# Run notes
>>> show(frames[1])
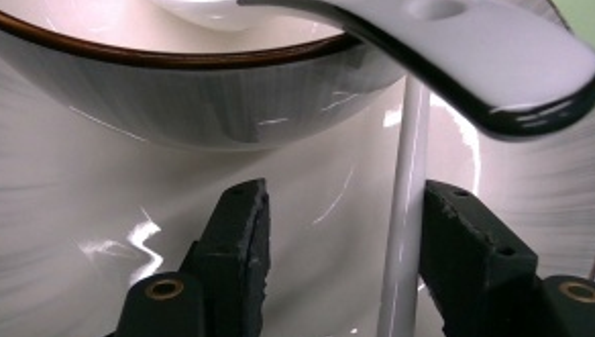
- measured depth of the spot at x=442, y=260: 3.2 inches
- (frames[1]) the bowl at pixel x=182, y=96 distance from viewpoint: 2.7 inches
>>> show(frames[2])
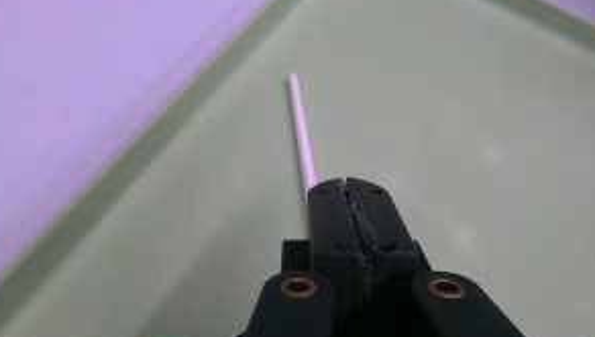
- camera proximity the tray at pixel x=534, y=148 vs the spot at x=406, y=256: the spot at x=406, y=256
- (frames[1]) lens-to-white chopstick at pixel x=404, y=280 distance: 3.2 inches
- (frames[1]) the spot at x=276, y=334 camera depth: 4.4 inches
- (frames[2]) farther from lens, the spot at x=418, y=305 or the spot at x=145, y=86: the spot at x=145, y=86
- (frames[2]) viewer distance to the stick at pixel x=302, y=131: 7.3 inches
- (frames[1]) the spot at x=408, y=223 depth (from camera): 3.4 inches
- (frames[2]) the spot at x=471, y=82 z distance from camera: 8.4 inches
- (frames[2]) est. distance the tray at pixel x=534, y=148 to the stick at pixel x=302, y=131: 4.2 inches
